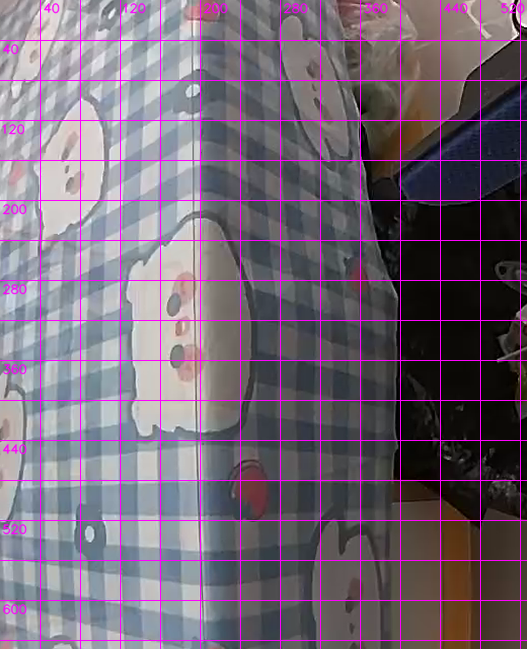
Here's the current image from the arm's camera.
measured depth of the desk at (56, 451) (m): 0.331
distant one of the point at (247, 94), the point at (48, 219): point at (48, 219)
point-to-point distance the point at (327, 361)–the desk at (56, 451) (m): 0.158
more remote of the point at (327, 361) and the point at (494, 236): point at (494, 236)
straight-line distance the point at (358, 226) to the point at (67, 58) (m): 0.247
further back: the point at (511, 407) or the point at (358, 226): point at (511, 407)
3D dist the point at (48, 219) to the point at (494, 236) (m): 0.345
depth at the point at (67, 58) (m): 0.422
